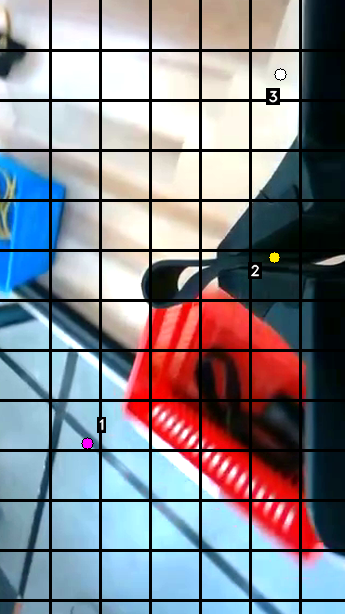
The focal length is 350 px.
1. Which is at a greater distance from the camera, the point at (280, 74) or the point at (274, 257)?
The point at (280, 74)
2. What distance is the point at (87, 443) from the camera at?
189 centimetres
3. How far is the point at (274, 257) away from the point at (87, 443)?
201 centimetres
